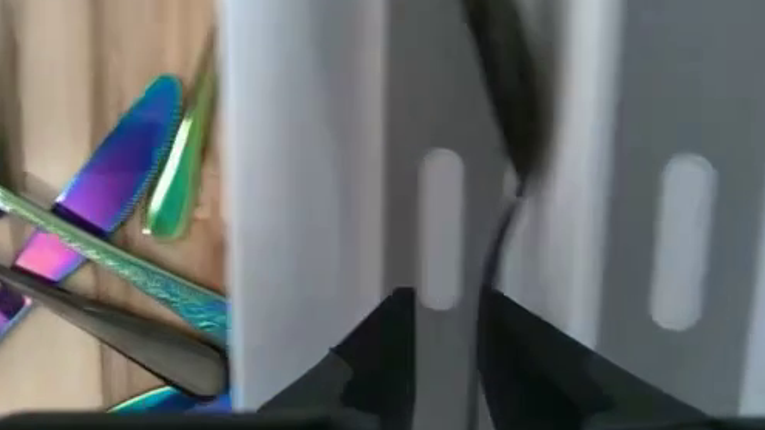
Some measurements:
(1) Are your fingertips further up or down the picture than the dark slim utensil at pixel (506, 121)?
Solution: down
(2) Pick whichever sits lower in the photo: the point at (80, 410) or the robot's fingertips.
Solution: the point at (80, 410)
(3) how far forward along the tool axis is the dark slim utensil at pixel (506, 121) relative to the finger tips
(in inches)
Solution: 1.3
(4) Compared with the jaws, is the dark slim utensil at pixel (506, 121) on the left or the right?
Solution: right
